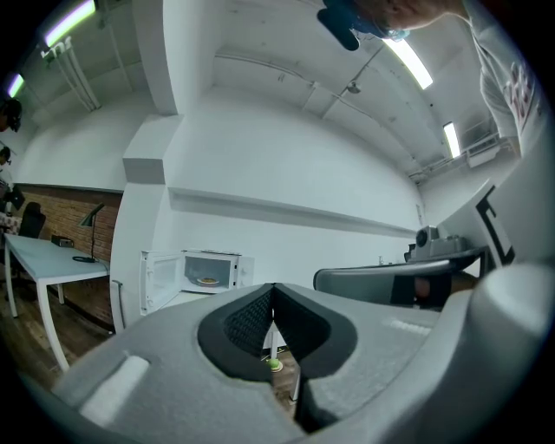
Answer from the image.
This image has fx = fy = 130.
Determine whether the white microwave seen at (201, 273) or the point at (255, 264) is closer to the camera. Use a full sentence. Between the point at (255, 264) and the white microwave seen at (201, 273), the nearer to the camera turns out to be the white microwave seen at (201, 273).
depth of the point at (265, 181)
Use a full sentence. The estimated depth of the point at (265, 181) from the camera is 113.5 cm.
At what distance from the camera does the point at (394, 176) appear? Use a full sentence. The point at (394, 176) appears at a camera distance of 217.3 cm.
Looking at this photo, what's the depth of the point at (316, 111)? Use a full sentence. The range from the camera to the point at (316, 111) is 164.5 cm.
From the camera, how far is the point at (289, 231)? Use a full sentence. The camera sees the point at (289, 231) at a depth of 127.7 cm.
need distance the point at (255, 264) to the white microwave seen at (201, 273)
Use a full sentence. The white microwave seen at (201, 273) lies at a distance from the point at (255, 264) of about 45.1 cm.
